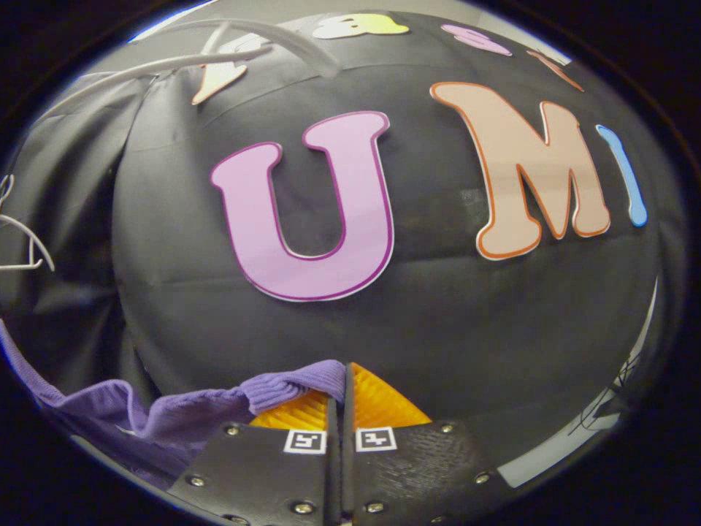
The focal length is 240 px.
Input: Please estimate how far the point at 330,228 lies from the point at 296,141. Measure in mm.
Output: 160 mm
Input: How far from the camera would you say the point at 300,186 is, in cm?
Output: 30.3 cm
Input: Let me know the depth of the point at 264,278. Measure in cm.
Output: 32.0 cm
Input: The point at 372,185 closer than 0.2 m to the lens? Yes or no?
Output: no
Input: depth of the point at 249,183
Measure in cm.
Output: 31.1 cm
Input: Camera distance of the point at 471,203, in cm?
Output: 26.1 cm
